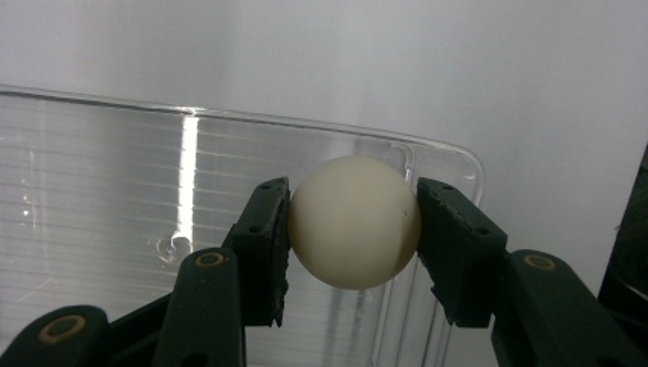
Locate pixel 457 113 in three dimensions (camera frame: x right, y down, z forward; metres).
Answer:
(0.072, -0.038, 0.179)

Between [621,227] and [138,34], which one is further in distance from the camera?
[621,227]

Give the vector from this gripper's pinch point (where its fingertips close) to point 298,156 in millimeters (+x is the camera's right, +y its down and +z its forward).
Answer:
(-24, -22, 70)

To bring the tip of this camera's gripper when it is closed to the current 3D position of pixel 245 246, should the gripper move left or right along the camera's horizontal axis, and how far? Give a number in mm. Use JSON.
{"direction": "left", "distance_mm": 26}

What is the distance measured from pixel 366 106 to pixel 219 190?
9.4 cm

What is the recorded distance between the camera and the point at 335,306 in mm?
203

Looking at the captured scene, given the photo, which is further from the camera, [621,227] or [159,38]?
[621,227]

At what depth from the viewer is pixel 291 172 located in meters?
0.18

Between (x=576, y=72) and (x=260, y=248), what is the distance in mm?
195

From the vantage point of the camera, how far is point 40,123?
0.18m

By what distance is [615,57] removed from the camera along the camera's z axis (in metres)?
0.17

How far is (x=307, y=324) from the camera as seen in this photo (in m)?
0.21

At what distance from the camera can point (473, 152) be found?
18.4 cm

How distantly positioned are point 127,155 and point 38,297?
110 mm

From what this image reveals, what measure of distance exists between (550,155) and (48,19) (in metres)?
0.28

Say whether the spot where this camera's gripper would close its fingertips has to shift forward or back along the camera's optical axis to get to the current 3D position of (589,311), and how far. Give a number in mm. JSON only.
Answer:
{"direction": "back", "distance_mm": 59}

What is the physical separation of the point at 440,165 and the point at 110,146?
0.18m

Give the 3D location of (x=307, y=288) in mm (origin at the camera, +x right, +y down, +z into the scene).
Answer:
(-10, 63, 200)

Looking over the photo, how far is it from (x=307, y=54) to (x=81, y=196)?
15.1 cm

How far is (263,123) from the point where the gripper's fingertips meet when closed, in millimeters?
88

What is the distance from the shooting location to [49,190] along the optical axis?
7.37 inches

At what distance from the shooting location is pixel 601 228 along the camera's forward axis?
0.19m

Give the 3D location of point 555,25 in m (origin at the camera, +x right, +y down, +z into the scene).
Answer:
(0.119, -0.082, 0.170)

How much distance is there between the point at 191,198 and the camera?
18.8 cm
